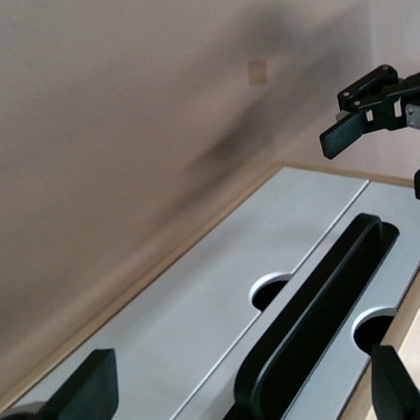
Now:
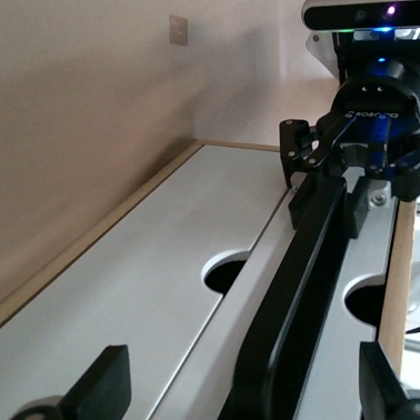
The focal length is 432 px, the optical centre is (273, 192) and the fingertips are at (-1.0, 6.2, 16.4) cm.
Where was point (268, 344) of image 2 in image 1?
[264, 356]
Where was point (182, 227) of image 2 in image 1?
[247, 247]
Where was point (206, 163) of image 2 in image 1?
[282, 186]
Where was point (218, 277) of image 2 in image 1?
[263, 295]
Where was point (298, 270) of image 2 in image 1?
[312, 292]
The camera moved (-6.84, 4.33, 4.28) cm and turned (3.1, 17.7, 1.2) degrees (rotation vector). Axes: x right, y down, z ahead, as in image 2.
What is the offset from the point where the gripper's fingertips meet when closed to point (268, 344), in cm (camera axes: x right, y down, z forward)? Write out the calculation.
Match in image 1: (264, 356)
Lens distortion: small
Corrected for the turn = (264, 356) rotated by (-3.1, -17.7, -1.2) degrees = (127, 395)
Shift in x = 127 − 268 = -141 px
Pixels from centre = 127 − 273 = -146 px
Depth = (focal length × move right − pixels from centre × move ahead) ÷ shift = (432 × (-6.84) − (-146) × 4.28) ÷ (-141) = (-2954.88 − (-624.88)) ÷ (-141) = -2330 ÷ (-141) = 16.5 cm
Right of the camera = (x − centre x) × depth ÷ focal length = (268 − 273) × 16.5 ÷ 432 = -0.2 cm
Down from the camera = (y − centre y) × depth ÷ focal length = (344 − 192) × 16.5 ÷ 432 = 5.8 cm
From the fingertips = (right, down, depth) − fingertips = (-0.2, 5.8, 16.5) − (-1.0, 6.2, 16.4) = (0.8, -0.4, 0.1) cm
Would the fingertips close on that exact spot? yes
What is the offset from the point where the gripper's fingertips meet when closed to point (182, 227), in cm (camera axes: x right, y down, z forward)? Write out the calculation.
Match in image 1: (247, 247)
Lens distortion: small
Corrected for the turn = (247, 247) rotated by (-3.1, -17.7, -1.2) degrees = (107, 278)
Shift in x = 107 − 182 = -75 px
Pixels from centre = 107 − 273 = -166 px
Depth = (focal length × move right − pixels from centre × move ahead) ÷ shift = (432 × (-6.84) − (-166) × 4.28) ÷ (-75) = (-2954.88 − (-710.48)) ÷ (-75) = -2244.4 ÷ (-75) = 29.9 cm
Right of the camera = (x − centre x) × depth ÷ focal length = (182 − 273) × 29.9 ÷ 432 = -6.3 cm
Down from the camera = (y − centre y) × depth ÷ focal length = (227 − 192) × 29.9 ÷ 432 = 2.4 cm
From the fingertips = (right, down, depth) − fingertips = (-6.3, 2.4, 29.9) − (-1.0, 6.2, 16.4) = (-5.3, -3.8, 13.5) cm
Would the fingertips close on that exact spot? no
